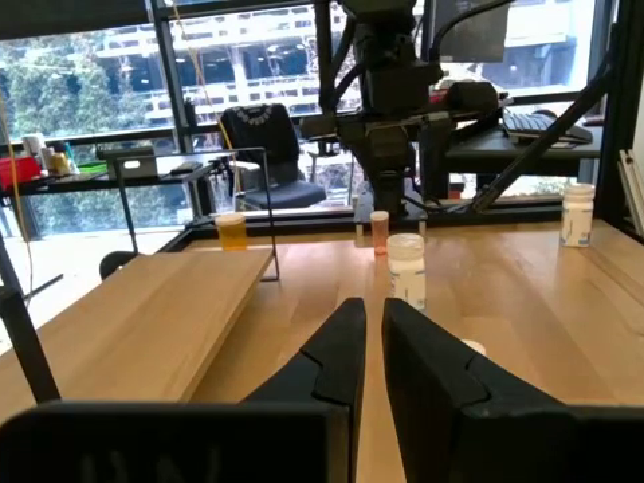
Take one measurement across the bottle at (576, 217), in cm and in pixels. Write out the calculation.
Physical span ≈ 9.0 cm
Edge pixels: (575, 246), (579, 183)
Span in the image = √((579 - 575)² + (246 - 183)²) = 63 px
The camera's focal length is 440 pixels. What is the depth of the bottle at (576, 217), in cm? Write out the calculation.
Depth = focal length × physical span / span in the image = 440 × 9.0 / 63 = 62.9 cm
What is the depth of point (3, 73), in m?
3.23
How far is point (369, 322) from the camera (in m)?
0.47
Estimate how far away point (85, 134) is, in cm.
339.5
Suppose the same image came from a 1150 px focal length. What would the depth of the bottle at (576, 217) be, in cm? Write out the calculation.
Depth = focal length × physical span / span in the image = 1150 × 9.0 / 63 = 164.3 cm
